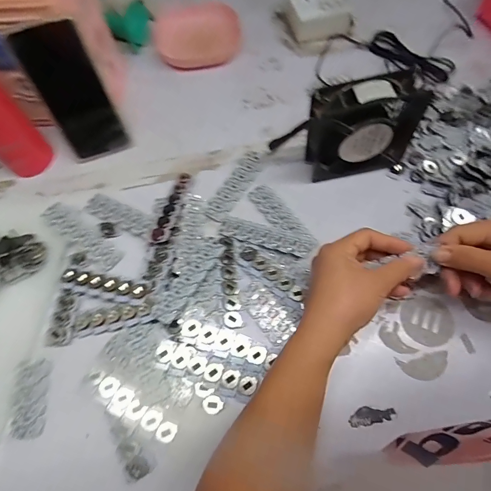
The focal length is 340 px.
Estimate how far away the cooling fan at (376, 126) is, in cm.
40.2
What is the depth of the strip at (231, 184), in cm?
44.7
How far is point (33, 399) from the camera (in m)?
0.340
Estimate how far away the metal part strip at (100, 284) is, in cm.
38.5
